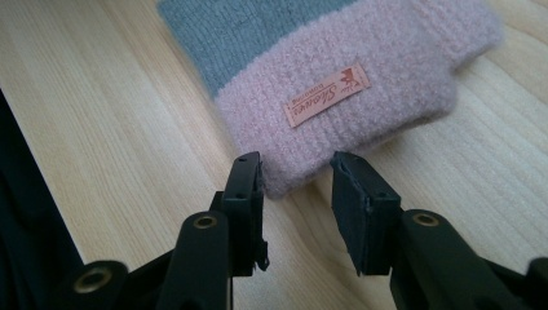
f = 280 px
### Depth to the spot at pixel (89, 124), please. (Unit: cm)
About 15.7 cm

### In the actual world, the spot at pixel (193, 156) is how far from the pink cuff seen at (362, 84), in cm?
About 8.6 cm

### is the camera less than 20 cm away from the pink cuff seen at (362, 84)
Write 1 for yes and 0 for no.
1

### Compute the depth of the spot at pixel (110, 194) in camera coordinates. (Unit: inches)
About 5.8 in

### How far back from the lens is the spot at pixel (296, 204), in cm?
About 12.7 cm

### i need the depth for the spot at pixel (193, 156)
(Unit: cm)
About 14.1 cm

